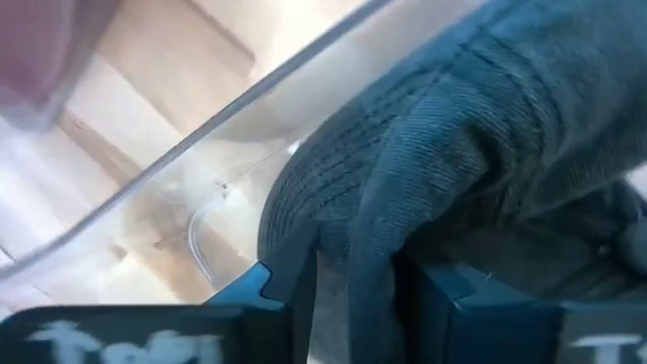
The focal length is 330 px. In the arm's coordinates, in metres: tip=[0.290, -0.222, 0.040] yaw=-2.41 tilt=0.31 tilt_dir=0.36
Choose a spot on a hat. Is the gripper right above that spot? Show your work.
Hat: at (485, 120)
Going straight down, the gripper lands at: (353, 237)
Error right in the picture ~ 0.034 m
Error up in the picture ~ 0.039 m
Picture right, in the arm's axes = (cos(yaw), sin(yaw)) = (cos(-2.41), sin(-2.41)) = (-0.744, -0.668)
Picture up, in the arm's axes = (-sin(yaw), cos(yaw)) = (0.668, -0.744)
Move = error right * picture right + error up * picture up = 0.034 * (-0.744, -0.668) + 0.039 * (0.668, -0.744) = (0.001, -0.052) m
Target = tip + move = (0.290, -0.222) + (0.001, -0.052) = (0.291, -0.274) m
Distance to move = sqrt(0.001**2 + (-0.052)**2) = 0.052 m
Lined up (within 0.02 m)? 0.052 >= 0.02, so no
